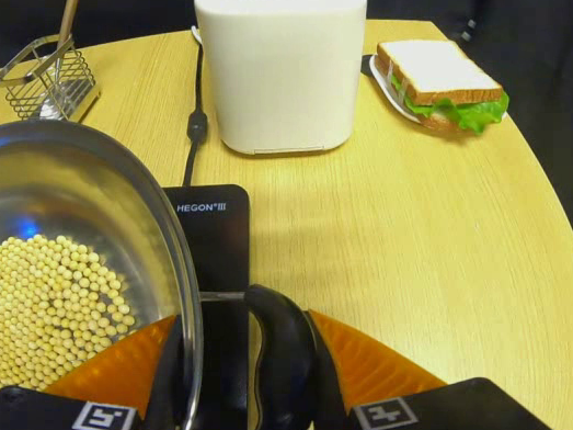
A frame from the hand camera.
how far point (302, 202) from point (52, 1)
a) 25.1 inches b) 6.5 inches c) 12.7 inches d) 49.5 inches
a
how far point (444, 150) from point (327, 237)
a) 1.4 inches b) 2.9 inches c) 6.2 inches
c
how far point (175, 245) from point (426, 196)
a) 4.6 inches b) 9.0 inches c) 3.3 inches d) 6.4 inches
b
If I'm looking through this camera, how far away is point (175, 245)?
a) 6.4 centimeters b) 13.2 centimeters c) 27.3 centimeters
b
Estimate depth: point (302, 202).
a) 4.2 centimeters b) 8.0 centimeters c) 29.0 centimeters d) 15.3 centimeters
c
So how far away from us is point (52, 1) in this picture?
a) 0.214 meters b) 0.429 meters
b
